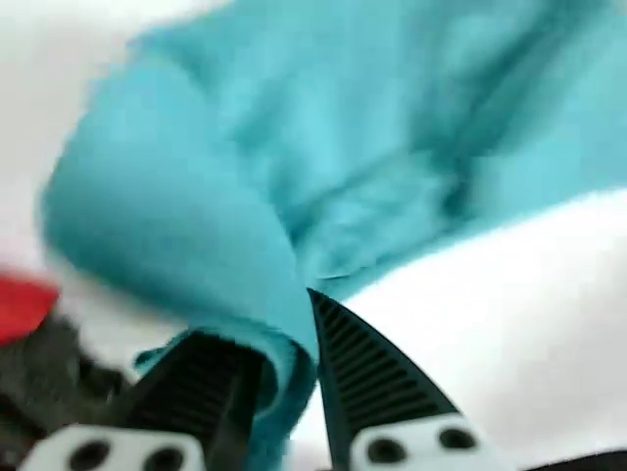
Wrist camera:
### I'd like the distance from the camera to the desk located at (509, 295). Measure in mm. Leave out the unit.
213

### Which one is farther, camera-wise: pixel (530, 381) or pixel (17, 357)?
pixel (530, 381)

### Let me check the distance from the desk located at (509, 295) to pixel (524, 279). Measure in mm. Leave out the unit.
11

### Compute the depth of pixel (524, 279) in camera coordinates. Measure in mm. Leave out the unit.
208

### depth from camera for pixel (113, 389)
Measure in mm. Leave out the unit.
214

